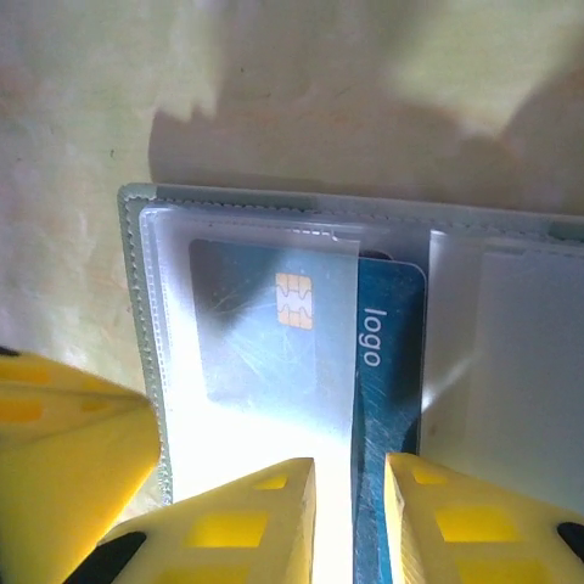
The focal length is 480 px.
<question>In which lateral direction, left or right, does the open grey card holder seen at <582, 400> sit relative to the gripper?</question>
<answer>Right</answer>
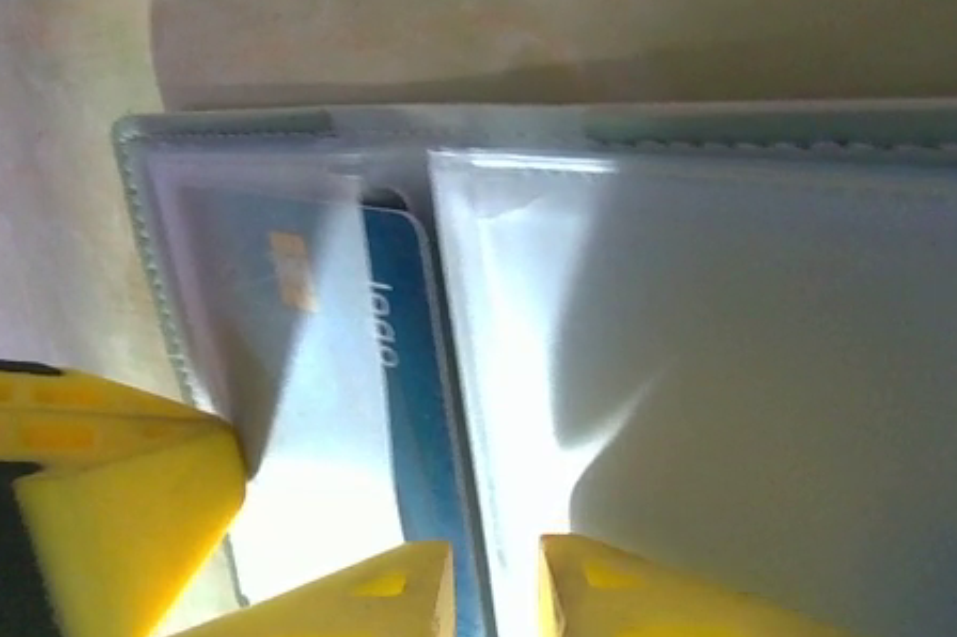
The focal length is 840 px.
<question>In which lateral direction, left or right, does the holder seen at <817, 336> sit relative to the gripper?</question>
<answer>Right</answer>
